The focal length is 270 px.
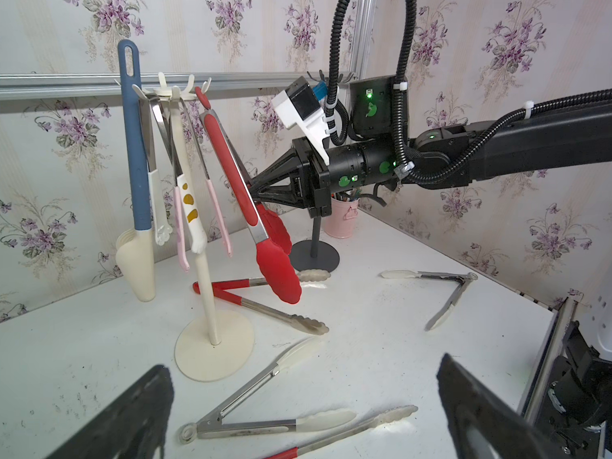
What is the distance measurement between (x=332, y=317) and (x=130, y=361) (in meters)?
0.372

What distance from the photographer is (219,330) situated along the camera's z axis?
527mm

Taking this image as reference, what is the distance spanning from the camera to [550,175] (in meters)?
0.635

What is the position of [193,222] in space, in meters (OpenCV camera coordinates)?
(-0.135, -0.008, 0.327)

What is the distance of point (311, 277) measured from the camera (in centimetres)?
66.2

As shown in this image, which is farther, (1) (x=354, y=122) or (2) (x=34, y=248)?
(2) (x=34, y=248)

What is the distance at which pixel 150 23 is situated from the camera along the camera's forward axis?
0.517m

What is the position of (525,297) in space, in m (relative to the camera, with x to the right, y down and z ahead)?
(0.560, 0.161, 0.693)

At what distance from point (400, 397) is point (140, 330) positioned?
0.480 m

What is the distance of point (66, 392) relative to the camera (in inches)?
16.73

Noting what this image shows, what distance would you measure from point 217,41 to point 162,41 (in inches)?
4.75

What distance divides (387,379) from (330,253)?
0.332 meters

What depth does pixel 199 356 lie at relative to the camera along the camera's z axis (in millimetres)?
483

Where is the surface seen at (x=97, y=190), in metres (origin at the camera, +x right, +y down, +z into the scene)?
(-0.429, -0.076, 0.557)

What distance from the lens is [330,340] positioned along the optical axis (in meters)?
0.531

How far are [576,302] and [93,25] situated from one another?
1.166 metres

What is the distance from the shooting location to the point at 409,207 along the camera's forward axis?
0.926m

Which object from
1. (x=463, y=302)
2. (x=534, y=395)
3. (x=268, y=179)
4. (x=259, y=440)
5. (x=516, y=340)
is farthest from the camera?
(x=463, y=302)

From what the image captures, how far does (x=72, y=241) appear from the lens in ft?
1.836

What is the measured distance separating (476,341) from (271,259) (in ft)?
1.610

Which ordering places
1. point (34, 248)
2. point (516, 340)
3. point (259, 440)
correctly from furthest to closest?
point (516, 340) > point (34, 248) > point (259, 440)

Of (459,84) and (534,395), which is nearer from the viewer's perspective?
(534,395)

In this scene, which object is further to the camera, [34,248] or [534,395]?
[34,248]
